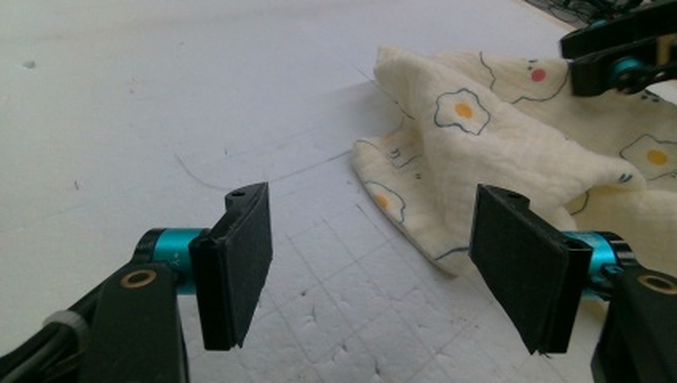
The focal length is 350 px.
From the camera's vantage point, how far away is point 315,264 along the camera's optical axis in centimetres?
14.8

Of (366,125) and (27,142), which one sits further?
(366,125)

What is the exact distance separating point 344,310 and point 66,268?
105 mm

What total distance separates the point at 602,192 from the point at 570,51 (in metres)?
0.12

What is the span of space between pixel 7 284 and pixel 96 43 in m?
0.17

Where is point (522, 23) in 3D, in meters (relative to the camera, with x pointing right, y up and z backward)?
(0.216, 0.197, -0.403)

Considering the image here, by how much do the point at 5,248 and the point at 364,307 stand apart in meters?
0.14

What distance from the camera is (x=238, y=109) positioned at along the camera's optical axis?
0.670 ft

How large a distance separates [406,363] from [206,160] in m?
0.13

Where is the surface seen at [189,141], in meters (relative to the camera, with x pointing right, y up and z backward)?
(-0.078, 0.026, -0.180)

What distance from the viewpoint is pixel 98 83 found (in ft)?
0.64

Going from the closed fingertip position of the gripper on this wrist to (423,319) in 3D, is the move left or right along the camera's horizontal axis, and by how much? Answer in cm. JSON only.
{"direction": "right", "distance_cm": 2.5}

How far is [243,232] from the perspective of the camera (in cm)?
8.0

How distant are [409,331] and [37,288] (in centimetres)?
13.6

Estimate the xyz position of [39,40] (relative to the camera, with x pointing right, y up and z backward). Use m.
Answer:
(-0.184, 0.093, -0.212)

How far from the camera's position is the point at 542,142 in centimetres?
16.6

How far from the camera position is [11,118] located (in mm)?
168

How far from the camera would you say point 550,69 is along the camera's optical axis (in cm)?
21.3

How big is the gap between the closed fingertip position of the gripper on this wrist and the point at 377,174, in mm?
78

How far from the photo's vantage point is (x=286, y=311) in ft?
0.43

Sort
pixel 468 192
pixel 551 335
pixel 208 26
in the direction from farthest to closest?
1. pixel 208 26
2. pixel 468 192
3. pixel 551 335

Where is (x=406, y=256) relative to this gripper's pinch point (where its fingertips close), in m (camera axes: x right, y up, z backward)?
(0.021, -0.022, -0.046)

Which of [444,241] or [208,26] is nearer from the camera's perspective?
[444,241]

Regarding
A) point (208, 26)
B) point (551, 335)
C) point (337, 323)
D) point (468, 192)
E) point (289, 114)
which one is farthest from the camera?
point (208, 26)

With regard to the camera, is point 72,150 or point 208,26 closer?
point 72,150

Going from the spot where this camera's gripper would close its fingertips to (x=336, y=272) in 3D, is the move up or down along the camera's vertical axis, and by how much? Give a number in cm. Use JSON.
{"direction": "down", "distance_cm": 2.7}

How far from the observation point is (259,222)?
93 millimetres
